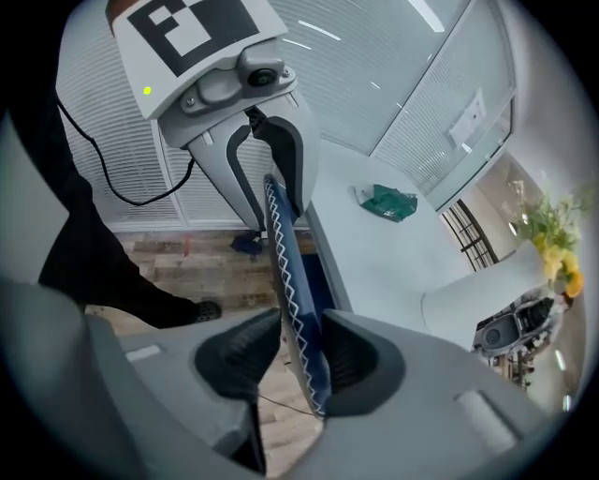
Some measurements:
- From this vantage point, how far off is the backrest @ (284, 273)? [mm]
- 108 mm.
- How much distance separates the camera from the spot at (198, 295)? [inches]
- 28.2 in.
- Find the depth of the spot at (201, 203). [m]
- 0.775 m.
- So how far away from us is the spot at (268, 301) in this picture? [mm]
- 874 mm.
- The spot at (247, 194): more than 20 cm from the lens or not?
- No.
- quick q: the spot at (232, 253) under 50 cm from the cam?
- No.
